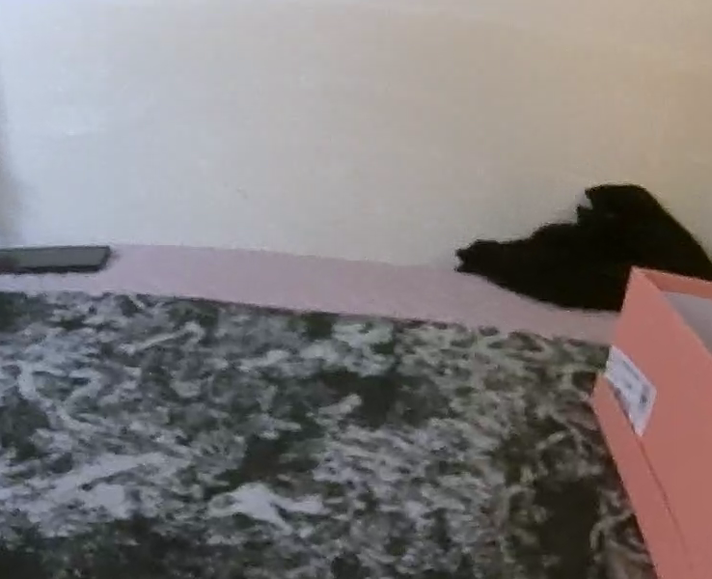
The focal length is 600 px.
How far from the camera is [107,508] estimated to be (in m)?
0.373

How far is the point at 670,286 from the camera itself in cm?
48.0

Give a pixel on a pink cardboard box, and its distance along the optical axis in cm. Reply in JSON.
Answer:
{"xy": [696, 509], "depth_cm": 33.0}

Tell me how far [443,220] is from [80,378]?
1.520 ft

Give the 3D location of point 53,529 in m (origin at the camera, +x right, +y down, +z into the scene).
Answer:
(-0.186, 0.149, 0.348)

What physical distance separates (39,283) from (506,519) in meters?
0.545

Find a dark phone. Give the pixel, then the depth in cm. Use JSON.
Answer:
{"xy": [44, 261], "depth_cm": 69.8}

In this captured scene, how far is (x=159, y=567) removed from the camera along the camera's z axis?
0.338 metres

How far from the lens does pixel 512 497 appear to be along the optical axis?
426 mm

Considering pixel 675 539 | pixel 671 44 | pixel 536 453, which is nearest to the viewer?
pixel 675 539

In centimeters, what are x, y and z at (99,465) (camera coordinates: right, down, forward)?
(-17.6, 12.1, 40.8)

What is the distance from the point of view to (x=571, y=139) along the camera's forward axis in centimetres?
72.6

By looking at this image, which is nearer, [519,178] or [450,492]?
[450,492]

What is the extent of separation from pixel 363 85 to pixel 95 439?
497 millimetres

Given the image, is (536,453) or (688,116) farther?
(688,116)

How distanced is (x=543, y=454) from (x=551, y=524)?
0.074 meters

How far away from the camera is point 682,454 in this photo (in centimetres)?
35.8

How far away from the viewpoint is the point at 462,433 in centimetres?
48.7

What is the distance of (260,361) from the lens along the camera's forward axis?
552 millimetres
